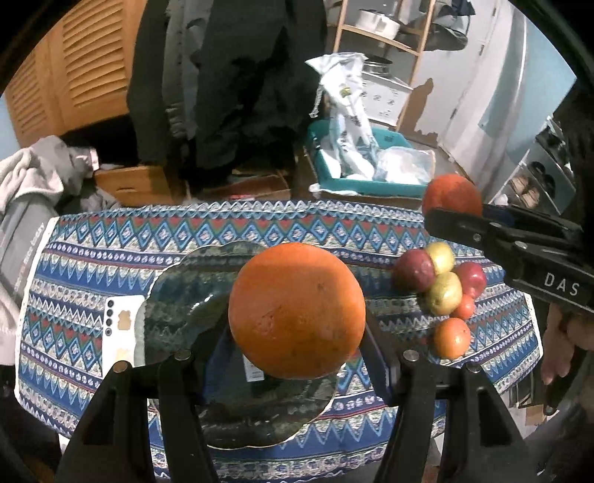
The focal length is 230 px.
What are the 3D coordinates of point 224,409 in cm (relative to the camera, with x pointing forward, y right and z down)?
(20.2, -8.1, 17.9)

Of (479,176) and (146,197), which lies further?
(479,176)

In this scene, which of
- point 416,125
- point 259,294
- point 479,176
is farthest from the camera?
point 416,125

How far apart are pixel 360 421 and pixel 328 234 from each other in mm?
266

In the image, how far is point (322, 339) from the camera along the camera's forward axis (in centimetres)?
7.7

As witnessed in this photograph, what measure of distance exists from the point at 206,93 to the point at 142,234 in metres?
0.297

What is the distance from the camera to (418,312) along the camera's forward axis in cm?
32.0

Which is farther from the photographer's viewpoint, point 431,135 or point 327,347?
point 431,135

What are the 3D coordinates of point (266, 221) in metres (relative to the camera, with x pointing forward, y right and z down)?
(0.356, -0.047, -0.045)

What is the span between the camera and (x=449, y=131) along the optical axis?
1386mm

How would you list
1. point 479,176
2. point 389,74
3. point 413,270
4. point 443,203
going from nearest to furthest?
point 443,203
point 413,270
point 389,74
point 479,176

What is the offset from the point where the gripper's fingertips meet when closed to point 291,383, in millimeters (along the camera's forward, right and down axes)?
(106, -4, 123)

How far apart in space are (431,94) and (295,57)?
1.478 m

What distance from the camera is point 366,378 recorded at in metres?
0.238

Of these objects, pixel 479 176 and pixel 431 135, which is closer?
pixel 479 176

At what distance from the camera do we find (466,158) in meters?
1.315

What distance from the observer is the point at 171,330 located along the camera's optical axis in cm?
25.6

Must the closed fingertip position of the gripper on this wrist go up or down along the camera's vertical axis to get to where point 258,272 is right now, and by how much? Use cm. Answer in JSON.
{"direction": "up", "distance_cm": 2.6}

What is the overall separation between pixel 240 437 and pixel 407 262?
30.6 centimetres

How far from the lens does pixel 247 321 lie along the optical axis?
0.262 ft

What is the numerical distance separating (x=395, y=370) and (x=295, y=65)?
21.92 inches

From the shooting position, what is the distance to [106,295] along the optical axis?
25.5 centimetres

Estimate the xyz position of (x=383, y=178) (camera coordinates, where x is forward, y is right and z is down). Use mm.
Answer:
(546, 230, -188)

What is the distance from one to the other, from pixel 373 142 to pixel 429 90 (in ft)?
4.139

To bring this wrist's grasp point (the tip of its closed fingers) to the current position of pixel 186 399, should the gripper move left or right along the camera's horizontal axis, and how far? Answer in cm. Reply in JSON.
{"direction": "left", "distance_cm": 3.2}

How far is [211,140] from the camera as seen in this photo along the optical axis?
434 millimetres

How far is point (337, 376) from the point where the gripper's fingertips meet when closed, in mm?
156
